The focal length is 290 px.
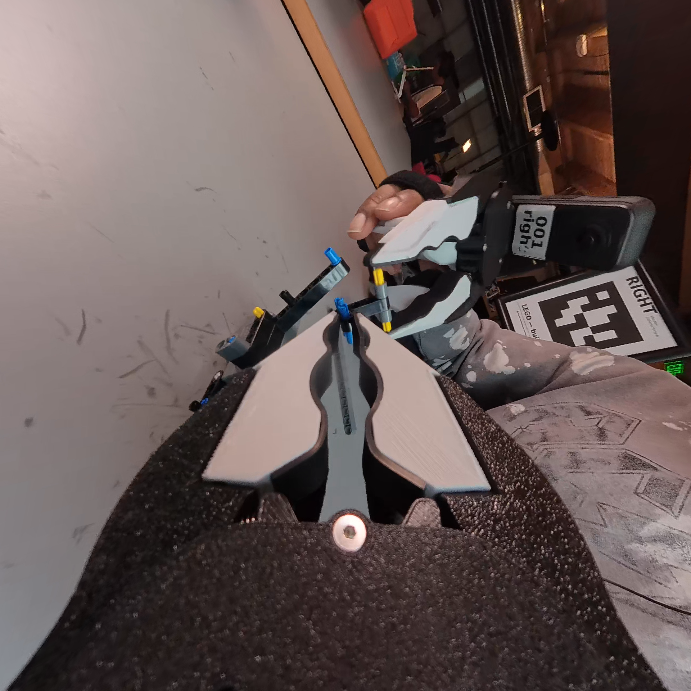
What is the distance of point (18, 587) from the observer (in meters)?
0.083

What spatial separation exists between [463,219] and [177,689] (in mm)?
219

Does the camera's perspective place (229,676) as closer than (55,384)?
Yes

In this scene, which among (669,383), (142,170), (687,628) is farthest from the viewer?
(669,383)

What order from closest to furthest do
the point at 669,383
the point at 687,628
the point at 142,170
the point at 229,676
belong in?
the point at 229,676 < the point at 142,170 < the point at 687,628 < the point at 669,383

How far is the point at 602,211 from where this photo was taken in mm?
183

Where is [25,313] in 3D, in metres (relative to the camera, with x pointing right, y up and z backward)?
(-0.113, 0.011, -0.102)

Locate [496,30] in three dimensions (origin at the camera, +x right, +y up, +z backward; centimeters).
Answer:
(222.1, 462.4, -425.4)

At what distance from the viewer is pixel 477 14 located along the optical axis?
13.548 feet

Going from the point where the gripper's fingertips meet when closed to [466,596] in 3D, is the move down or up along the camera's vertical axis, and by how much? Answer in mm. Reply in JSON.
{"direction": "down", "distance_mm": 53}

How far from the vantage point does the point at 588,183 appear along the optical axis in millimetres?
4770

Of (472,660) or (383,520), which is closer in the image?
(472,660)

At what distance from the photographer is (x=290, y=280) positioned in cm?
24.7

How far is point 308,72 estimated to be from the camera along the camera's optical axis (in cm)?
46.8

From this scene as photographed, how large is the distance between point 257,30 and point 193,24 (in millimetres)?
155

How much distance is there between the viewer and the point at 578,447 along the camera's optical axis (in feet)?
0.930

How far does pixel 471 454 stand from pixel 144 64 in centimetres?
28.2

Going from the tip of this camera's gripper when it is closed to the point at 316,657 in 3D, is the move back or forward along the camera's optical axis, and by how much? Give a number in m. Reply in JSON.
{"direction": "back", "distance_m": 0.114}

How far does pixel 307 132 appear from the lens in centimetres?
38.6

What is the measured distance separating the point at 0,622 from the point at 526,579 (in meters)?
0.133

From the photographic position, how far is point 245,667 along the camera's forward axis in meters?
0.038

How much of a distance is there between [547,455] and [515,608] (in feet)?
1.000

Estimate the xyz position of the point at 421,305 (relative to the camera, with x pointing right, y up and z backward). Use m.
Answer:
(0.052, 0.027, -0.199)

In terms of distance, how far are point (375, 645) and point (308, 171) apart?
0.403 metres

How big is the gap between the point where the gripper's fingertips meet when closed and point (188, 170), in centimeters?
14.6

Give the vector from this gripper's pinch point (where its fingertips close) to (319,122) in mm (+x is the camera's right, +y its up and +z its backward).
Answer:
(-40, 321, -285)

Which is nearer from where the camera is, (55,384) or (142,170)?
(55,384)
